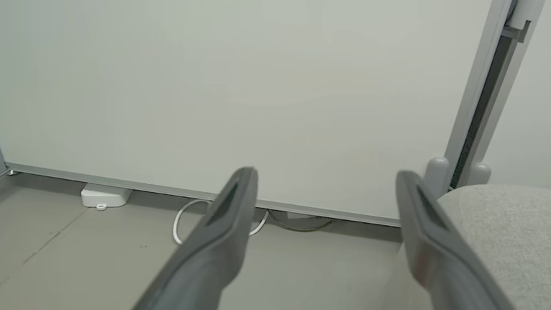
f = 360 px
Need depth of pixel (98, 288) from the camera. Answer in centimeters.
Depth: 66.6 cm.
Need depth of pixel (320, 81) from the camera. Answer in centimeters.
Depth: 62.1 cm.
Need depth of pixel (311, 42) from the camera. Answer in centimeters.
Depth: 59.1 cm.
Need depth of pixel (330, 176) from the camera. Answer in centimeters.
Depth: 70.8 cm.
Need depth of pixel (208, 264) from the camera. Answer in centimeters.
Depth: 7.8 cm.
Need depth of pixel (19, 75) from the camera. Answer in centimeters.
Depth: 75.1 cm.
